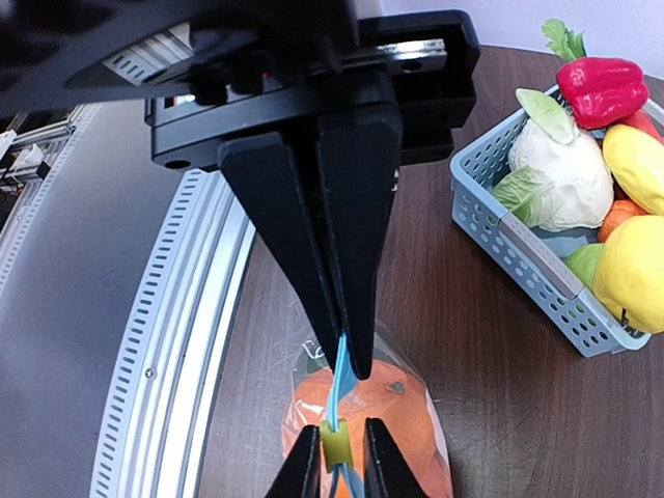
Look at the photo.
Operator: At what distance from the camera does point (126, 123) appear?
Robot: Looks like 21 in.
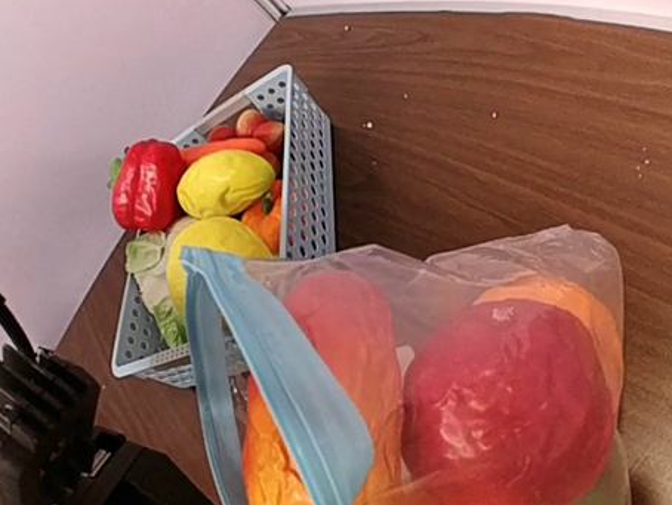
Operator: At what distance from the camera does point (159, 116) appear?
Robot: Looks like 30 in.
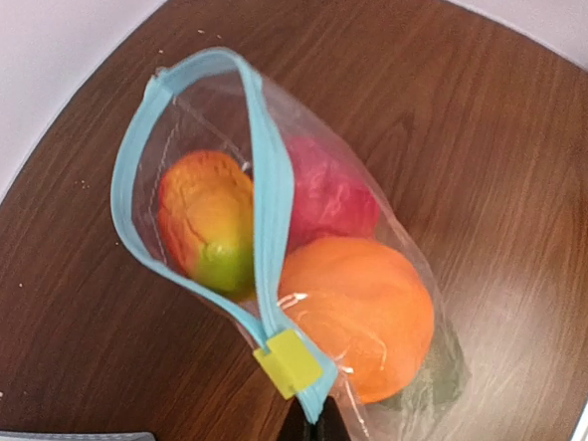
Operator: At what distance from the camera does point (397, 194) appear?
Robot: Looks like 11 in.
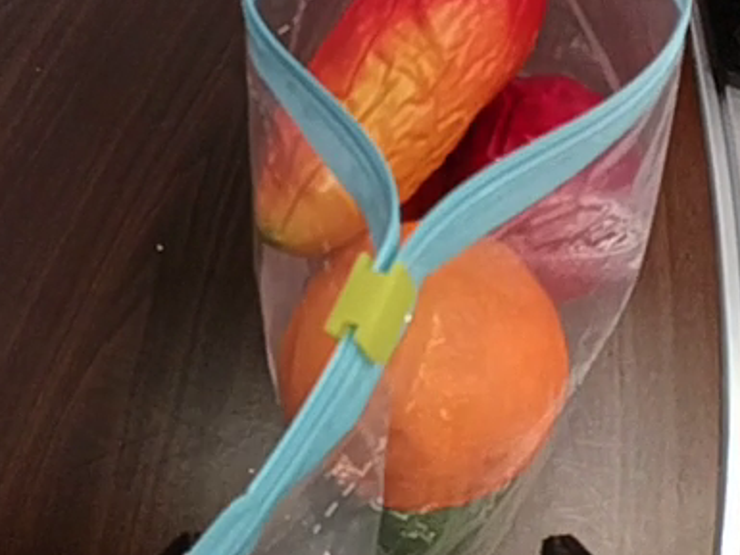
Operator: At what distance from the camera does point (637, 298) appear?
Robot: Looks like 11 in.
